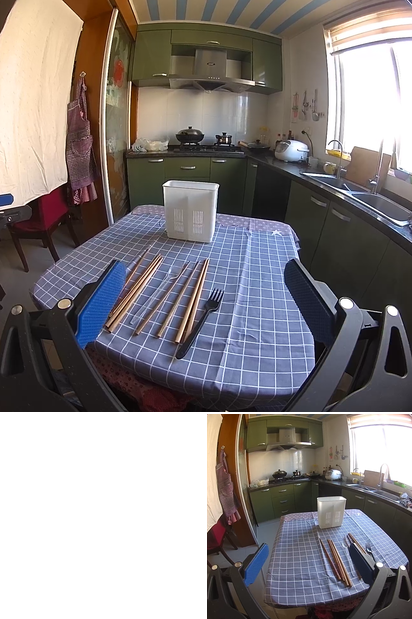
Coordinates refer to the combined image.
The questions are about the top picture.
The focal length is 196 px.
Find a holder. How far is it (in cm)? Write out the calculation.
Location: (191, 211)
Edge pixels: (186, 240), (191, 181)
Apparent size = √((191 − 186)² + (240 − 181)²) = 59 px
True size ≈ 16.4 cm
Distance = focal length × true size / apparent size = 196 × 16.4 / 59 = 54.5 cm
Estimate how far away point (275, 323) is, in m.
0.29
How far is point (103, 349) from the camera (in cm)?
22.2
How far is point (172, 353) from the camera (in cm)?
23.4
